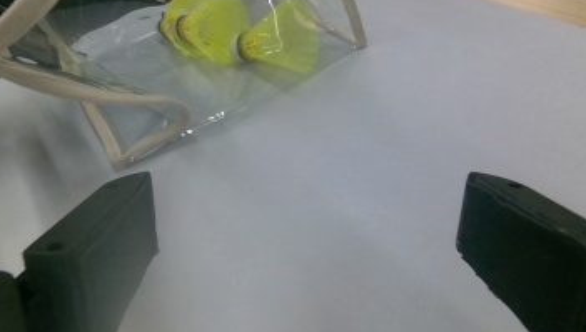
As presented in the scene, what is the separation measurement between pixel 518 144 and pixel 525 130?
0.014 m

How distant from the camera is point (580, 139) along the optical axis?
0.240 meters

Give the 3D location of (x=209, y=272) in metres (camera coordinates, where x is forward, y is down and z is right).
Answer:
(0.208, 0.062, -0.049)

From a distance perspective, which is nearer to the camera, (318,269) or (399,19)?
(318,269)

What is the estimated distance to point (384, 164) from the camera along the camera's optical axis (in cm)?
24.6

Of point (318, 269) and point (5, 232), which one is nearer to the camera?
point (318, 269)

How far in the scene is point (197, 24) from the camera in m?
0.341

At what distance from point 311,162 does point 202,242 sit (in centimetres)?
9.1

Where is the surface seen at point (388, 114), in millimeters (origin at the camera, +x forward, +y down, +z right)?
(277, -39, 71)

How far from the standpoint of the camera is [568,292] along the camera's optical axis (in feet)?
0.222

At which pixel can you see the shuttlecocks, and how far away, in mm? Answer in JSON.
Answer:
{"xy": [237, 29], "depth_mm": 336}

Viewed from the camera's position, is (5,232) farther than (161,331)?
Yes

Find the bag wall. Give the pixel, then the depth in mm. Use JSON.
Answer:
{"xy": [137, 57], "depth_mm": 382}

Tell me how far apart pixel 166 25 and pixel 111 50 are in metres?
0.088

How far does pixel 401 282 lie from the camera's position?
19.2 centimetres

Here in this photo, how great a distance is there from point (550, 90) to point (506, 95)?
29 mm

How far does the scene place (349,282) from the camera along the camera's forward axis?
19.5cm

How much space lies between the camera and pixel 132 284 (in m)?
0.079

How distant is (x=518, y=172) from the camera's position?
22.8 centimetres
